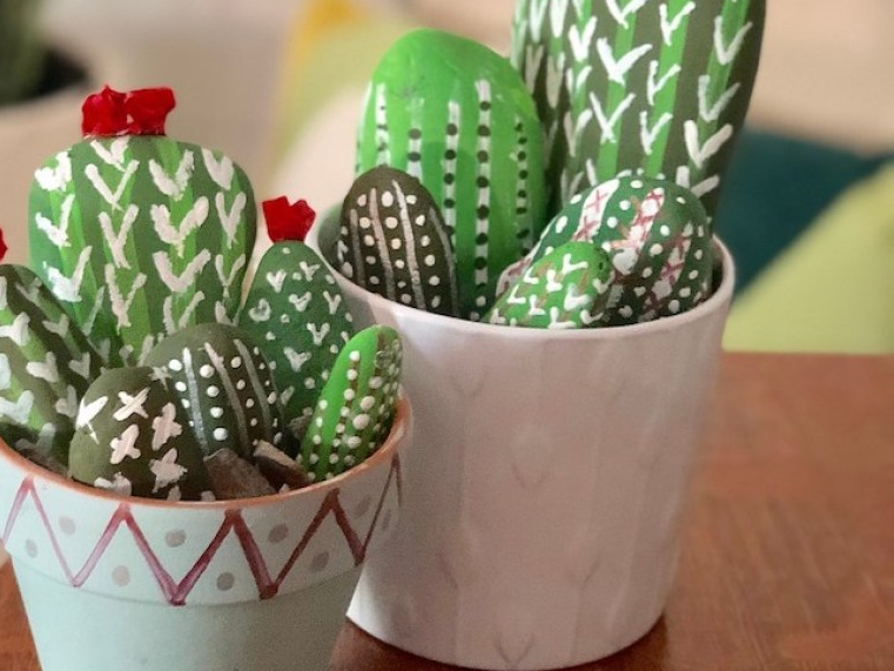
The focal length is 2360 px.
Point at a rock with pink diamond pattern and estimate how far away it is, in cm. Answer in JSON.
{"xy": [640, 243], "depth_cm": 59.4}
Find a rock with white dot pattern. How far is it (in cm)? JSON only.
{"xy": [461, 148], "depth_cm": 63.9}
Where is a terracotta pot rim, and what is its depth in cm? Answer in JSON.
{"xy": [190, 505], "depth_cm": 53.3}
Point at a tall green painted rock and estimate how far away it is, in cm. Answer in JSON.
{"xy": [644, 29], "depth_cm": 64.4}
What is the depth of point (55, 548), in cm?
54.5
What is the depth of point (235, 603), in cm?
54.8
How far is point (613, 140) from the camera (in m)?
0.650
